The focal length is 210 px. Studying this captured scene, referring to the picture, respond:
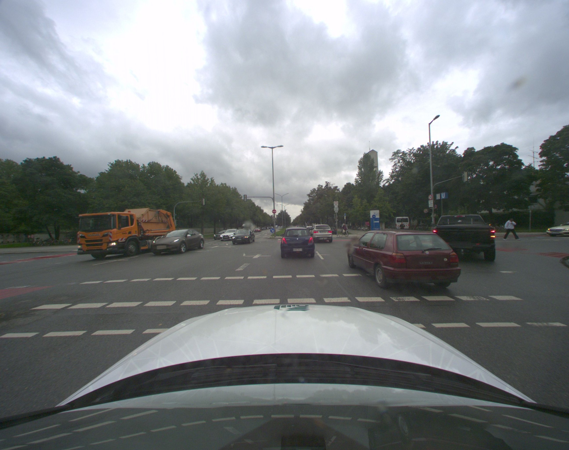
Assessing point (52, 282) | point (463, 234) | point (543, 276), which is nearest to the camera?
point (543, 276)

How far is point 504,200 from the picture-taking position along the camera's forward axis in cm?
2896

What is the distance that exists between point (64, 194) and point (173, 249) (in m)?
33.1

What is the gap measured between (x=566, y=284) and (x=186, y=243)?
16684 mm

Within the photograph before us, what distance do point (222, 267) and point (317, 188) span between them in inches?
2060

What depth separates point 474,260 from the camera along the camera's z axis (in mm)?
8508

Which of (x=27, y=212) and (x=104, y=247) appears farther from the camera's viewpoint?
(x=27, y=212)

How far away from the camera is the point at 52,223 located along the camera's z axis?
31.6 metres

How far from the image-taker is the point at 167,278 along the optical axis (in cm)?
649

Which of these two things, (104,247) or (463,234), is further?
(104,247)

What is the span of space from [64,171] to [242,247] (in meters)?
37.3

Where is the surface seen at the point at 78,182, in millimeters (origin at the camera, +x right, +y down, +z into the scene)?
(-35519, -6802, 35955)

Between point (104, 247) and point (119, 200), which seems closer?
point (104, 247)

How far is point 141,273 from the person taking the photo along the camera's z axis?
762 cm

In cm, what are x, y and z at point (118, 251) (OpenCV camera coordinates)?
(-1045, 166, 1309)

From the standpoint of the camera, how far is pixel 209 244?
2123cm

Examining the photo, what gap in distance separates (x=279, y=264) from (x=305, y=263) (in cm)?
129

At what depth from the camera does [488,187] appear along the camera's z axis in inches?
1144

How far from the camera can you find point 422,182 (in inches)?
1637

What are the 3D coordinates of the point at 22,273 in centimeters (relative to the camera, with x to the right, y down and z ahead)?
(-1174, 215, 940)

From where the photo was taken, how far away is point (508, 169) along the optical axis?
29.0 meters

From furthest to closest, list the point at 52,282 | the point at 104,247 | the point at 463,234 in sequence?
the point at 104,247 > the point at 463,234 > the point at 52,282

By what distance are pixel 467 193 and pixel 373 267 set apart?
116 ft
